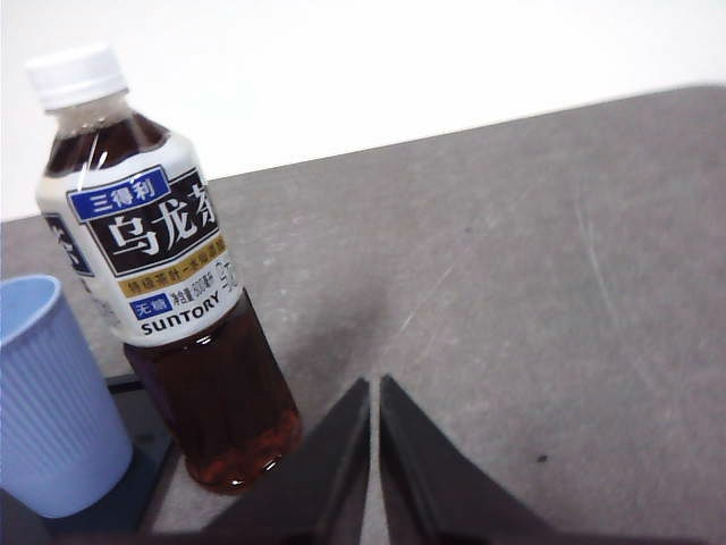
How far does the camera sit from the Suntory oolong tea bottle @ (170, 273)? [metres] About 0.193 m
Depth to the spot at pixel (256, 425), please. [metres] About 0.243 m
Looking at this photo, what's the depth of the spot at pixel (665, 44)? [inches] About 25.9 in
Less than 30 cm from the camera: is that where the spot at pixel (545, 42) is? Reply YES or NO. NO
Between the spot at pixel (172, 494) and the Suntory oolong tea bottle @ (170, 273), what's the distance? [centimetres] About 14.2 cm
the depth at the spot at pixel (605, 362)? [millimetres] About 290 mm
